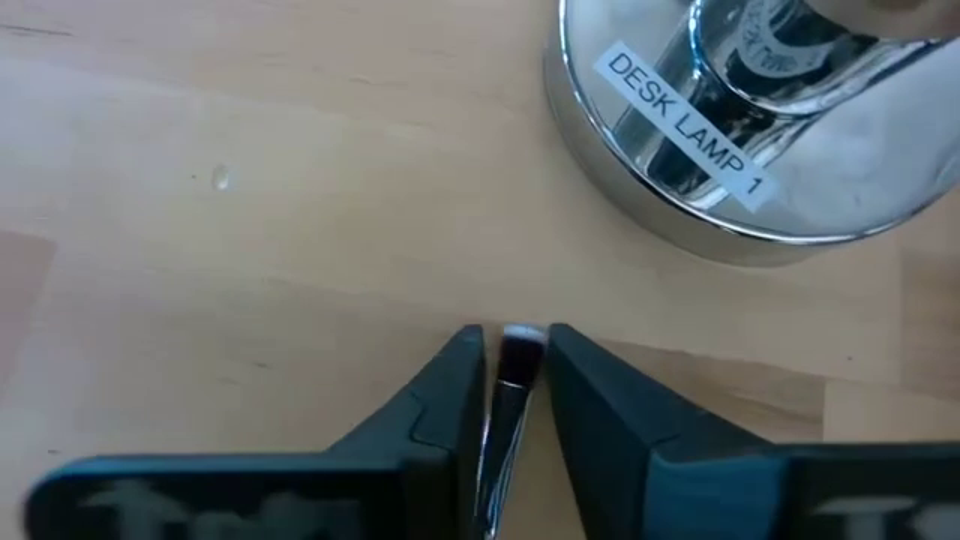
### can u tell if the chrome desk lamp at pixel column 720, row 135 is left or right of gripper
right

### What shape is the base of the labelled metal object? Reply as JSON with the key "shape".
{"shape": "round"}

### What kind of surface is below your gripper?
A light wooden surface

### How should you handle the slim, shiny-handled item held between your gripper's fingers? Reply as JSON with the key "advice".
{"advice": "Keep a gentle but steady grip so it doesn't slip, and avoid squeezing hard enough to damage it."}

